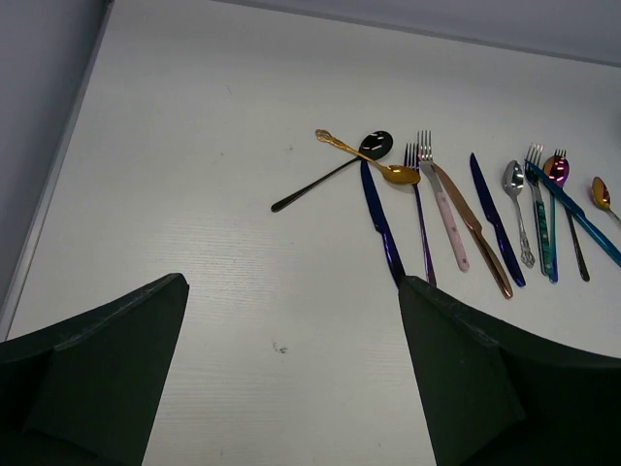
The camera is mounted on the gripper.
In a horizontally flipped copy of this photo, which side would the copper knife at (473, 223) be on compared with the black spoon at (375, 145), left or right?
left
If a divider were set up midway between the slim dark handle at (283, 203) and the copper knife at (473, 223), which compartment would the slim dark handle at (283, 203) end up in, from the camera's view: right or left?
left
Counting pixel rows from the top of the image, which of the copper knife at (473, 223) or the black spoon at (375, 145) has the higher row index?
the copper knife
